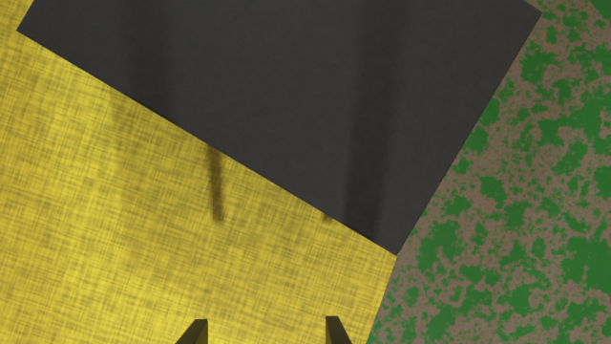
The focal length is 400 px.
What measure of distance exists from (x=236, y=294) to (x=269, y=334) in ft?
0.079

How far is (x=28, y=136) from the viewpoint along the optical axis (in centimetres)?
17.8

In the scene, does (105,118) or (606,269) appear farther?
(606,269)

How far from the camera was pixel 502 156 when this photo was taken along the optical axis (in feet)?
3.056

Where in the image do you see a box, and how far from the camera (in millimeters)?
(307,86), 122 millimeters

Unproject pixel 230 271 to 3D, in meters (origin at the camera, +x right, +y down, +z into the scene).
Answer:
(-0.034, 0.046, 0.183)

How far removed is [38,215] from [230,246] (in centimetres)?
8.6

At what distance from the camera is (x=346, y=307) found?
18.6 centimetres

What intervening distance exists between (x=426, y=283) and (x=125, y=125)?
88.3 centimetres

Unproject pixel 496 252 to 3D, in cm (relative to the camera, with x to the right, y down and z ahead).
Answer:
(44.7, 18.8, 93.8)

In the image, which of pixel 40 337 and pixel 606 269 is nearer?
pixel 40 337

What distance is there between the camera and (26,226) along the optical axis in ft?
0.588

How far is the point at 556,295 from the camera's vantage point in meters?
0.947

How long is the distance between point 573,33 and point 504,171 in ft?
1.162

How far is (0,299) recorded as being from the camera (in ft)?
0.590

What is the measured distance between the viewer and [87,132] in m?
0.179

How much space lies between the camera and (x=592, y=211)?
94.3 cm

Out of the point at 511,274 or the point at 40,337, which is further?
the point at 511,274
